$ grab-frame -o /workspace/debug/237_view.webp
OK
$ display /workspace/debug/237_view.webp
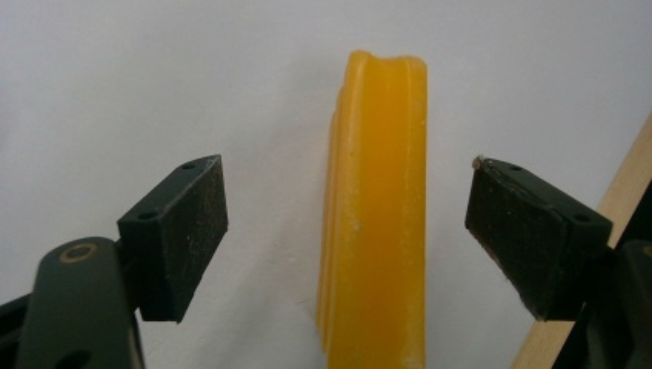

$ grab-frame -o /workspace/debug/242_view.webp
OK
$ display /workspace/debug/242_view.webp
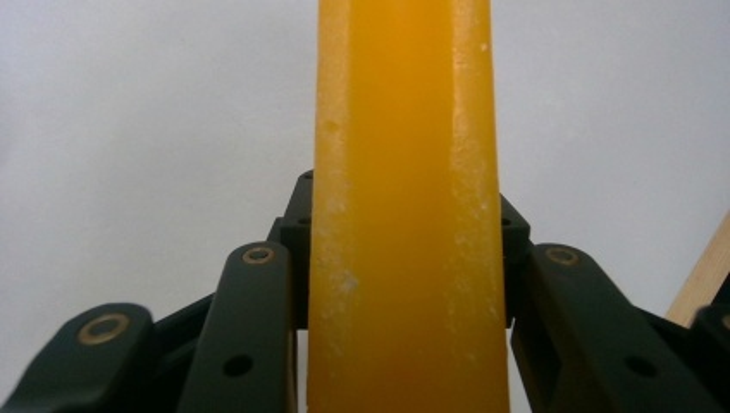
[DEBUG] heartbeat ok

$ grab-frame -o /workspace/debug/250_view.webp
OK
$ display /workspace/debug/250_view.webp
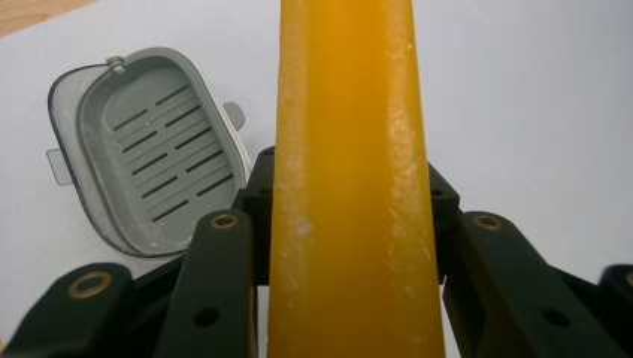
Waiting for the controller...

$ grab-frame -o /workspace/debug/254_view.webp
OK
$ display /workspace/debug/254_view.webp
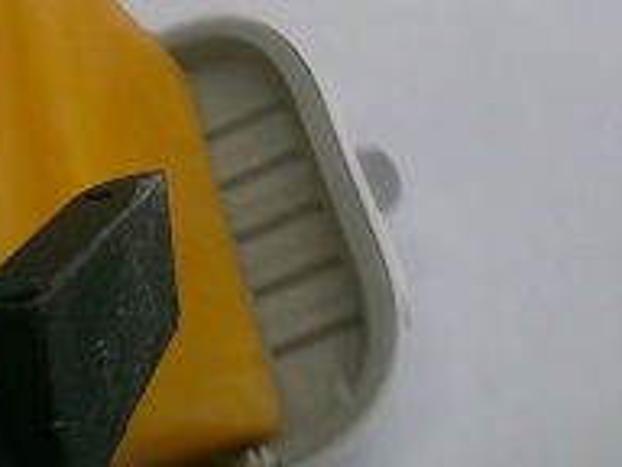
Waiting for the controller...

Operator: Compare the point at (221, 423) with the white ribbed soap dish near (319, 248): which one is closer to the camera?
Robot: point at (221, 423)
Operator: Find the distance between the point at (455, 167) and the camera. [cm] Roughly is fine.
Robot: 26
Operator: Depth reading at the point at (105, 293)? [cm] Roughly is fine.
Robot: 9
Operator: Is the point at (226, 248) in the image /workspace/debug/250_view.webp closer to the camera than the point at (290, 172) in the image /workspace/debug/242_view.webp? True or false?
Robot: true
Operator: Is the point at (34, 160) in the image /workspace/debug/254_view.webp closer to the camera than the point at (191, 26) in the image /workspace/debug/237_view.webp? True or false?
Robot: true
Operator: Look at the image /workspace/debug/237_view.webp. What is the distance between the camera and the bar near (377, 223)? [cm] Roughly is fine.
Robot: 11
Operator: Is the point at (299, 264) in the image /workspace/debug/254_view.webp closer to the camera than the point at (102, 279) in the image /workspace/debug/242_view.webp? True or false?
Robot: false
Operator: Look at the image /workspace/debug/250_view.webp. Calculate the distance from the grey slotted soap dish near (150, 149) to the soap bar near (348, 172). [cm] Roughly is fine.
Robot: 16
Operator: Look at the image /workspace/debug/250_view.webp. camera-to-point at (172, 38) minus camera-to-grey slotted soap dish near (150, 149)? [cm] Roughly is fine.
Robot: 6
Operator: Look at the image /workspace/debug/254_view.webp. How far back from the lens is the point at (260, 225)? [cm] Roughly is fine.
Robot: 20
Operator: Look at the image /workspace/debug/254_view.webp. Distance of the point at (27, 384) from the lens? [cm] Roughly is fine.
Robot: 8
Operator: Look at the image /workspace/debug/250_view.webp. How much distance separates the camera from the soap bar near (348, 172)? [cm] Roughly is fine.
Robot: 8
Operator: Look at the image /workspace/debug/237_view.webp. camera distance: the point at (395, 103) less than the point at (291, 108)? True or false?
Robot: true
